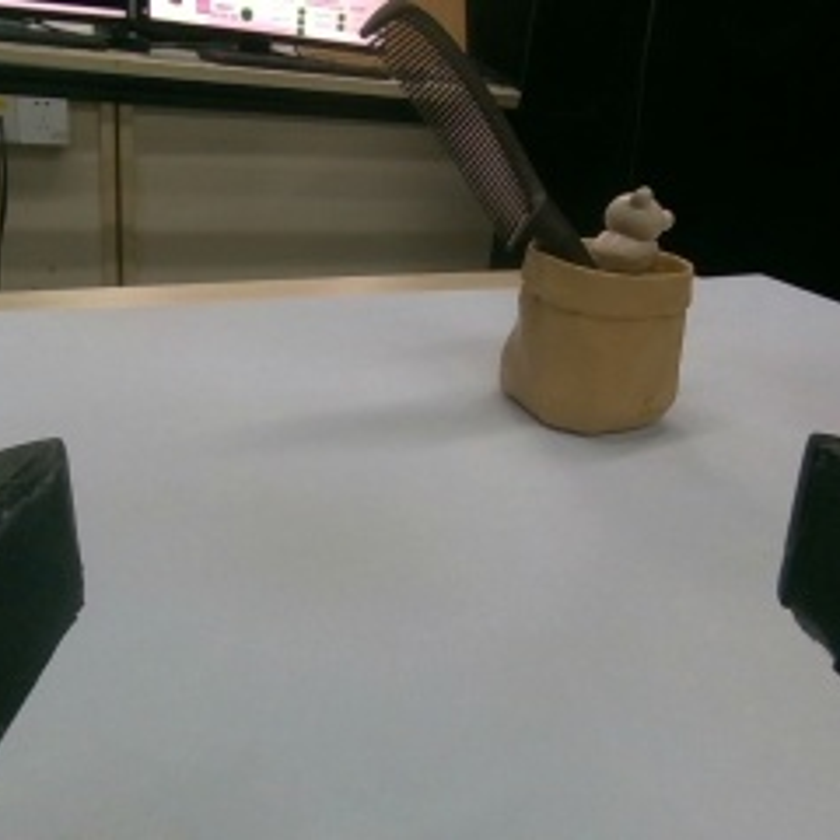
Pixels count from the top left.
Operator: Hey, how wide's the tan sack-shaped pot (millimeters)? Just the number.
Robot: 76
Operator: Estimate the true distance between the black comb near x=421, y=57 and the tan sack-shaped pot near x=593, y=351. Report lengths in millimeters. Just the number.
Robot: 143
